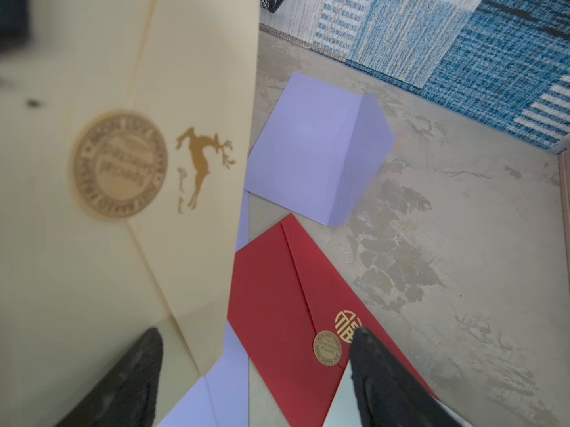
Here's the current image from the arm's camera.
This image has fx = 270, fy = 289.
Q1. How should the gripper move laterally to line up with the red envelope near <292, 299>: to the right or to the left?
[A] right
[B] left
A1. [A]

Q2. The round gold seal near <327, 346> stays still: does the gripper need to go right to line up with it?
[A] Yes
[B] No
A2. [A]

